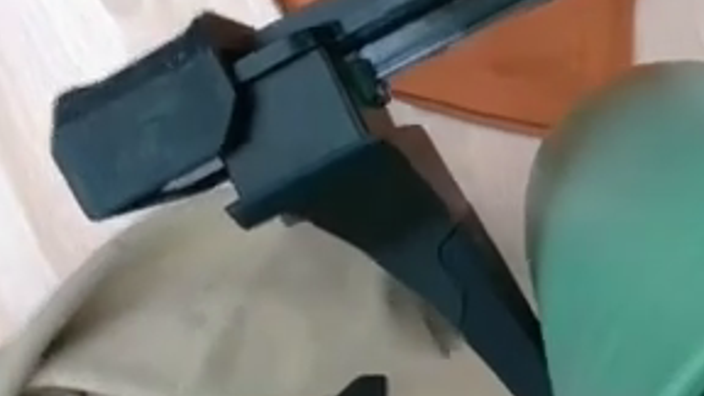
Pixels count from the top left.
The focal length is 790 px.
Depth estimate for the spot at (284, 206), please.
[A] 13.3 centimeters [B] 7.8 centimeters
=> A
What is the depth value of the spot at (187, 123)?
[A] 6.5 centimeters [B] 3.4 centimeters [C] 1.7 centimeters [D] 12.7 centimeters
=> D
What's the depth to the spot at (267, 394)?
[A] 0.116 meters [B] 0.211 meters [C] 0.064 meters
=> B
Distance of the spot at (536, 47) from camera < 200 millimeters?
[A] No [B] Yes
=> A
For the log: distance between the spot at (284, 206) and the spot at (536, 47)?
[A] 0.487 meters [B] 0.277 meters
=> B
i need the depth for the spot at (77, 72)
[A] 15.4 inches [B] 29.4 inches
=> A
